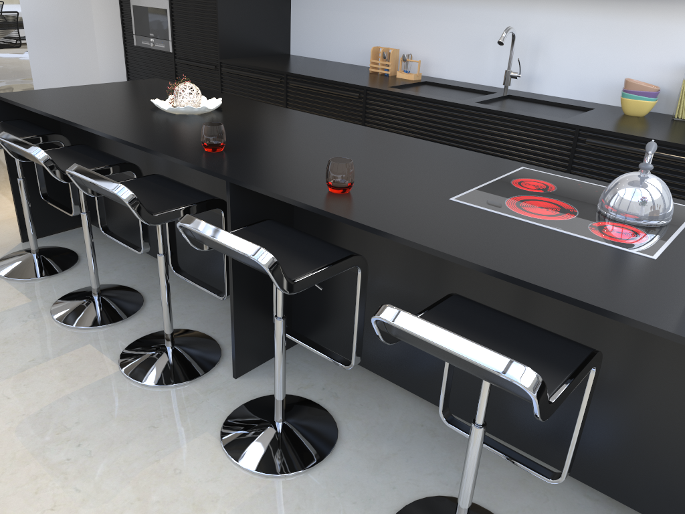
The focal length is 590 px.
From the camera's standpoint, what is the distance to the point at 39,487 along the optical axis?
1867 millimetres

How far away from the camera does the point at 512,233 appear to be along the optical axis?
5.60 ft

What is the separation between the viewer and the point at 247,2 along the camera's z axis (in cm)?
486

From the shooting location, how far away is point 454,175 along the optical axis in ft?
7.22

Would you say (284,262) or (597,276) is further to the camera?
(284,262)

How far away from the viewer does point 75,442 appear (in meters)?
2.05

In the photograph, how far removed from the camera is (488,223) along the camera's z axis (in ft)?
5.80

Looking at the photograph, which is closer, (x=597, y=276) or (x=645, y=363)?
(x=597, y=276)

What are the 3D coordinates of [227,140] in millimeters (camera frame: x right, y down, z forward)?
(-487, -493, 2506)

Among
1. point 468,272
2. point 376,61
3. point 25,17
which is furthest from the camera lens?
point 25,17

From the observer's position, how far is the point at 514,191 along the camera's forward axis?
80.9 inches

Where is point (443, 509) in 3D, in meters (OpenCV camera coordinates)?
(0.31, 0.78, 1.82)

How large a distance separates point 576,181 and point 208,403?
5.32 feet

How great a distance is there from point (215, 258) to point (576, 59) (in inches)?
105

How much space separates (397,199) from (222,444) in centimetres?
104

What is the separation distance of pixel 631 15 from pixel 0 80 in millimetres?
8005

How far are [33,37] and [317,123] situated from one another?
191 inches

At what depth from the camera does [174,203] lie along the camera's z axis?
2.12 metres

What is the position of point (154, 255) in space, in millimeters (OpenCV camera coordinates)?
(-1007, -5, 3184)

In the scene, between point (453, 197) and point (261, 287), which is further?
point (261, 287)

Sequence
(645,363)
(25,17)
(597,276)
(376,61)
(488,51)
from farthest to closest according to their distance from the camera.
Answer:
(25,17) > (376,61) > (488,51) > (645,363) > (597,276)

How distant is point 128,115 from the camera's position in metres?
2.83

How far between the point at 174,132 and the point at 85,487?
4.78 ft
